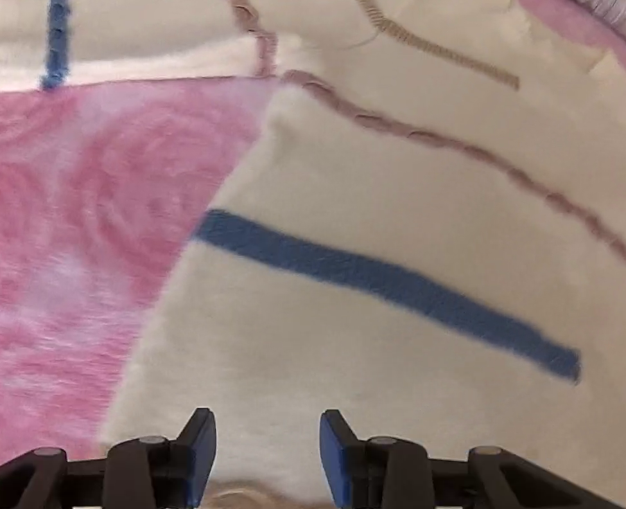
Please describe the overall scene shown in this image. A cream knitted item with blue, dusky pink and tan stripes lies across a soft pink fabric with a swirling pattern. The two dark jaws of a gripper are visible along the bottom edge of the view.
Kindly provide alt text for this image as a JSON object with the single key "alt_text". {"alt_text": "A cream textile with coloured stripes spread over a pink patterned fabric, seen from above a pair of dark gripper jaws."}
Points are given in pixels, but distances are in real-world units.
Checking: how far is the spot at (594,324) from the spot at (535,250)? 6.2 centimeters
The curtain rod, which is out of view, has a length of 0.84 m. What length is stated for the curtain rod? 0.84 m
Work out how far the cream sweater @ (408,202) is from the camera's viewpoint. 27.0 centimeters
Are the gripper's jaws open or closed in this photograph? The gripper's jaws are open, with a clear gap between them.
